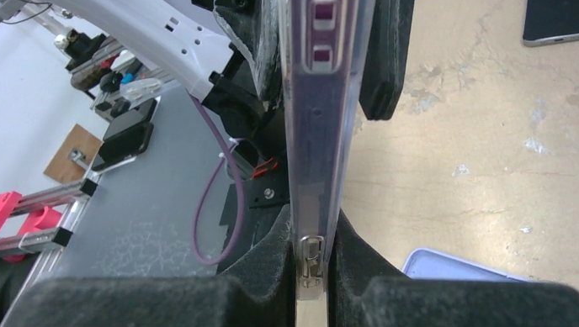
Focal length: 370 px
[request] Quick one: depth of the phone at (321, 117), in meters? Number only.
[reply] 0.063
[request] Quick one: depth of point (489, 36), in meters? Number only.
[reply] 0.434
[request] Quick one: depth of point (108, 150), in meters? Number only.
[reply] 0.813
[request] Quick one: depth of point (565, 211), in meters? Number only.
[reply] 0.281
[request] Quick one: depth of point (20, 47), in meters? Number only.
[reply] 2.516
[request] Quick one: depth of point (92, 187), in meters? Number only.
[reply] 0.770
